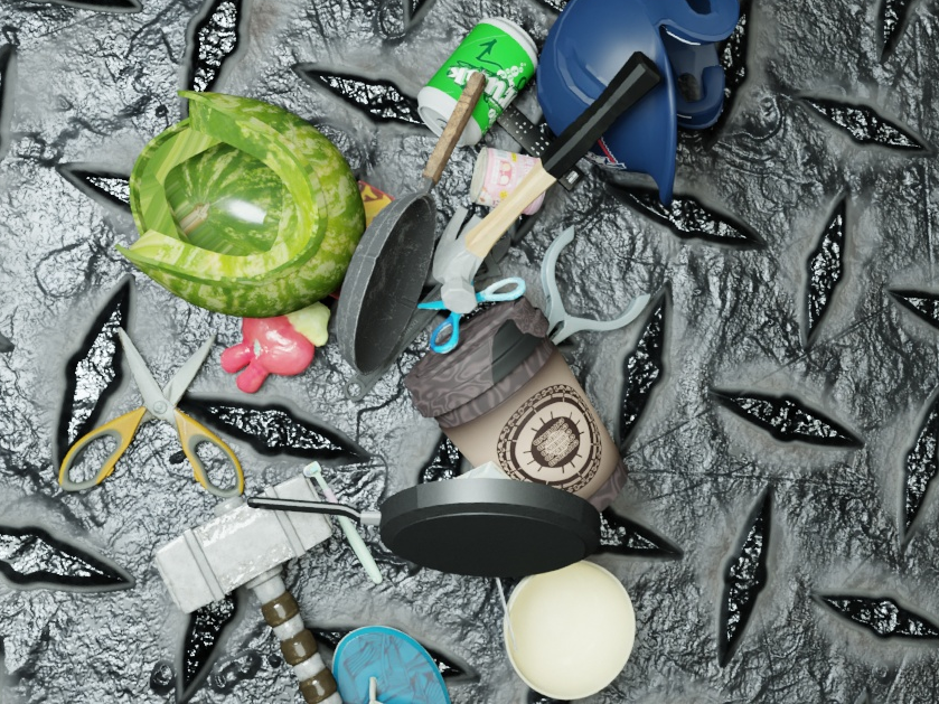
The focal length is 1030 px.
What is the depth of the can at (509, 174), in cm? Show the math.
Opposite edges: (471, 178), (544, 192)
Real size across the line of sight ≈ 8.6 cm
Apparent size = √((544 - 471)² + (192 - 178)²) = 74 px
Distance from the camera = focal length × real size / apparent size = 1030 × 8.6 / 74 = 119.7 cm
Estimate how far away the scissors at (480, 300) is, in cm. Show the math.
Opposite edges: (418, 309), (522, 279)
Real size across the line of sight ≈ 12.0 cm
Apparent size = √((522 - 418)² + (309 - 279)²) = 108 px
Distance from the camera = focal length × real size / apparent size = 1030 × 12.0 / 108 = 114.4 cm
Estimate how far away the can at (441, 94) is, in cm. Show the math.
Opposite edges: (523, 28), (434, 134)
Real size across the line of sight ≈ 15.9 cm
Apparent size = √((523 - 434)² + (134 - 28)²) = 138 px
Distance from the camera = focal length × real size / apparent size = 1030 × 15.9 / 138 = 118.7 cm
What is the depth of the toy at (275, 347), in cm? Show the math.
Opposite edges: (220, 361), (330, 314)
Real size across the line of sight ≈ 13.2 cm
Apparent size = √((330 - 220)² + (361 - 314)²) = 120 px
Distance from the camera = focal length × real size / apparent size = 1030 × 13.2 / 120 = 113.3 cm
